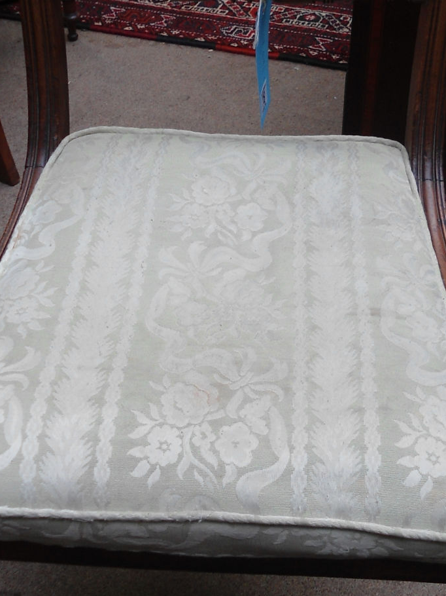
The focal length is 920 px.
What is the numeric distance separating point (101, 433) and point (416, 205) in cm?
43

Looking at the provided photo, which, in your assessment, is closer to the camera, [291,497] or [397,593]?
[291,497]

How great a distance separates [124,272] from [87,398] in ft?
0.53

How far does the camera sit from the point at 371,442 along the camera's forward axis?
71cm

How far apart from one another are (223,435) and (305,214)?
1.00 ft

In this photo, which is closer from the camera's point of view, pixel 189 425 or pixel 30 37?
pixel 189 425

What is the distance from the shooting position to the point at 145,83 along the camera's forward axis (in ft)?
7.19

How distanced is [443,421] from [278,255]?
0.82ft

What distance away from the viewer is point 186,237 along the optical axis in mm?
914

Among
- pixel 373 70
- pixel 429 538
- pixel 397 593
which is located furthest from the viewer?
pixel 373 70

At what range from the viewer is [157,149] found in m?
1.03

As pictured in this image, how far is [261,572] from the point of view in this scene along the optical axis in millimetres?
753

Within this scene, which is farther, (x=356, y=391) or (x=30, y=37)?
(x=30, y=37)

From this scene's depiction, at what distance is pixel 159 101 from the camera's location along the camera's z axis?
2116 mm

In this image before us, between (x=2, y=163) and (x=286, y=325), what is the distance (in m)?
1.19

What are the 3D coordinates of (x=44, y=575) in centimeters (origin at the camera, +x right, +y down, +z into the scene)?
(-23, 36, 123)

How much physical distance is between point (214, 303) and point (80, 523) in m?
0.23

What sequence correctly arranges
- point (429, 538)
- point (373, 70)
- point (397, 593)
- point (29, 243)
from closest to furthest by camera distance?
point (429, 538) < point (29, 243) < point (397, 593) < point (373, 70)

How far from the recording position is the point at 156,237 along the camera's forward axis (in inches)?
35.9

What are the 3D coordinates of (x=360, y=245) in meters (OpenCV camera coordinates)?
(0.14, -0.05, 0.90)

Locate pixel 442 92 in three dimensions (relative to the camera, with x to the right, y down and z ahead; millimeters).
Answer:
(246, -229, 1008)

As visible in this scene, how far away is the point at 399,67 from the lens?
1.48m

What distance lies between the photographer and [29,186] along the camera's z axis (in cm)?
101
